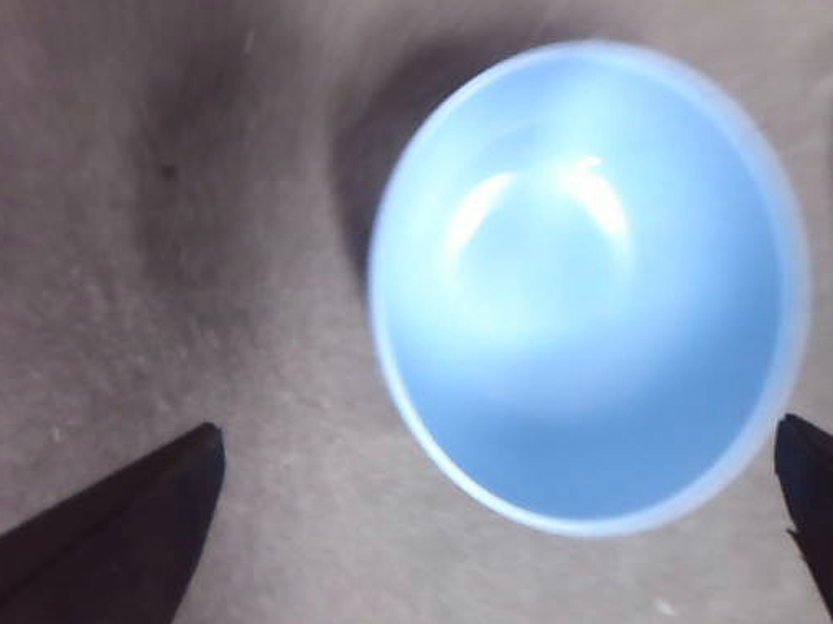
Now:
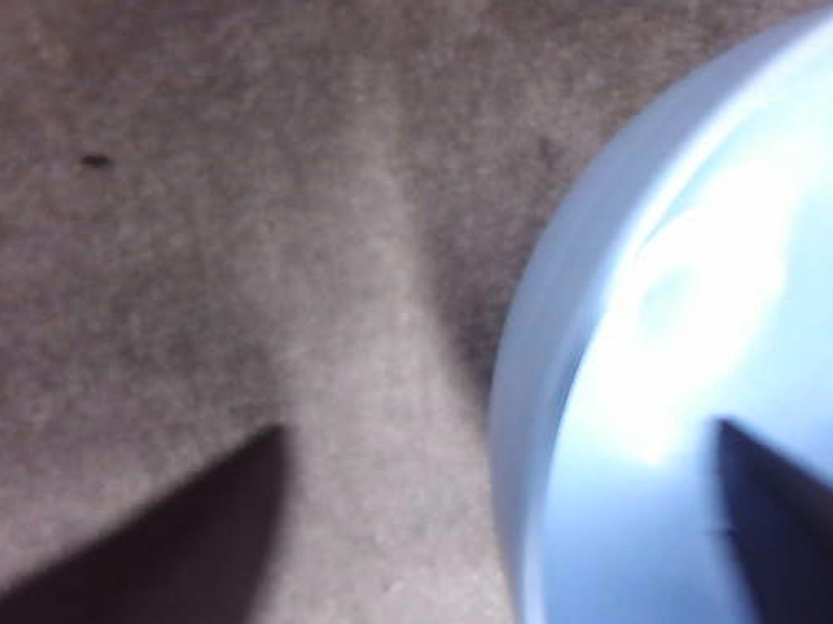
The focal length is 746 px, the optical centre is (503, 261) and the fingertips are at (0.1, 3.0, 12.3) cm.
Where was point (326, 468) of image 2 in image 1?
[290, 354]
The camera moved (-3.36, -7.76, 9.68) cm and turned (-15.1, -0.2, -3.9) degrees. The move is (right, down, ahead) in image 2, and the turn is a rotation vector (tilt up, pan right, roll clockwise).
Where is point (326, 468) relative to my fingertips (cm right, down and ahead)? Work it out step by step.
In image 1: (290, 354)
Lens distortion: small
Without the rotation = (290, 354) rotated by (15.1, 0.2, 3.9) degrees = (293, 142)
Disparity in y = 142 − 468 = -326 px
Pixels from centre = 142 − 261 = -119 px
Depth = (focal length × move down − pixels from centre × move ahead) ÷ disparity = (746 × (-7.76) − (-119) × 9.68) ÷ (-326) = (-5788.96 − (-1151.92)) ÷ (-326) = -4637.04 ÷ (-326) = 14.2 cm
Right of the camera = (x − centre x) × depth ÷ focal length = (326 − 503) × 14.2 ÷ 746 = -3.4 cm
Down from the camera = (y − centre y) × depth ÷ focal length = (468 − 261) × 14.2 ÷ 746 = 3.9 cm
Offset = (right, down, depth) − fingertips = (-3.4, 3.9, 14.2) − (0.1, 3.0, 12.3) = (-3.5, 0.9, 1.9) cm
Between the fingers? maybe
